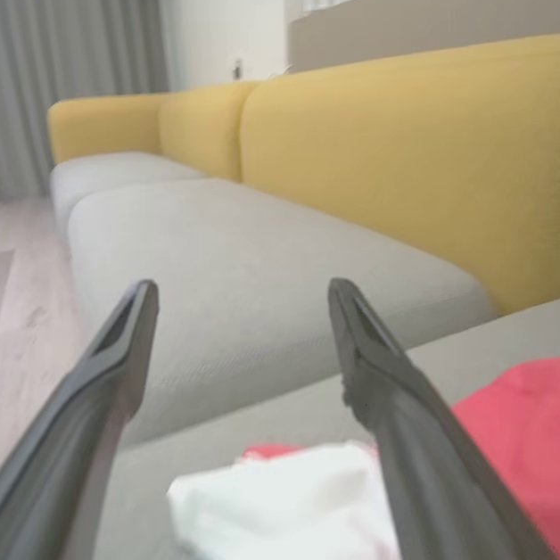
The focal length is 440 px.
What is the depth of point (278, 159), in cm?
130.2
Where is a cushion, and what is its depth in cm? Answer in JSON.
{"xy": [242, 253], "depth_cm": 70.9}
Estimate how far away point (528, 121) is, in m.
0.61
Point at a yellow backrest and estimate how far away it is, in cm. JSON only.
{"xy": [491, 151], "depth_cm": 66.0}
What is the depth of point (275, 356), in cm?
50.4
